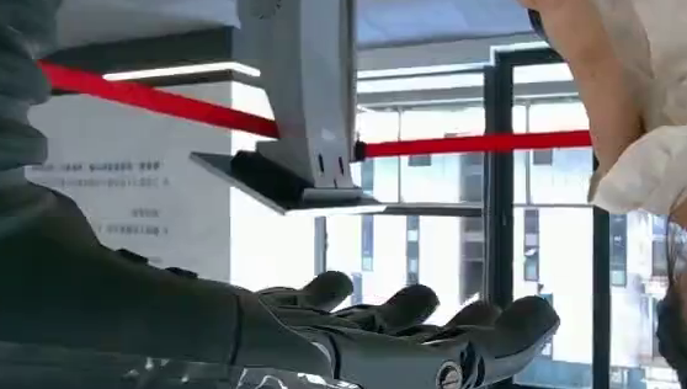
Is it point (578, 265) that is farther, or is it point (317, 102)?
point (578, 265)

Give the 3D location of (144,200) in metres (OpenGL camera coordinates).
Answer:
(-1.206, -0.031, -3.438)

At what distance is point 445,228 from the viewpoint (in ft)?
12.685

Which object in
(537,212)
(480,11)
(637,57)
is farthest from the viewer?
(537,212)

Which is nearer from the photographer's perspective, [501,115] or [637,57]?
[637,57]

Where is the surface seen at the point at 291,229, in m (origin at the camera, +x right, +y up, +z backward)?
(-0.348, -0.241, -3.783)

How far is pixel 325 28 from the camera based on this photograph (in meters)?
1.392

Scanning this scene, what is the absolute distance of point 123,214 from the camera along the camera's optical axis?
11.516 feet

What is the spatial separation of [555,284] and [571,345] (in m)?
0.397

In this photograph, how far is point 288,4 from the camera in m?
1.292

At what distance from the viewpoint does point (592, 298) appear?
129.69 inches

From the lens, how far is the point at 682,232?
0.779 m

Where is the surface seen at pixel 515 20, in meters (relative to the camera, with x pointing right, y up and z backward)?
(0.962, 0.977, -2.859)

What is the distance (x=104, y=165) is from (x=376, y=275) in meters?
2.017

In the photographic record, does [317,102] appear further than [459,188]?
No

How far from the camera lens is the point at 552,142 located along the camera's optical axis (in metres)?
1.376

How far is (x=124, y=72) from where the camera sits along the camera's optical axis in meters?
3.563

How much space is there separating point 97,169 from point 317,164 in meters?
2.774

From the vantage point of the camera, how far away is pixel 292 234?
3780 millimetres

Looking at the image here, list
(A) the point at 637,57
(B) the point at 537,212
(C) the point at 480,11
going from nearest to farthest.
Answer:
1. (A) the point at 637,57
2. (C) the point at 480,11
3. (B) the point at 537,212

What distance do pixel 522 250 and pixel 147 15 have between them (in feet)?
8.927

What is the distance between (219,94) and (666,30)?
2755 millimetres

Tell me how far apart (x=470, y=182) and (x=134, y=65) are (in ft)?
7.770
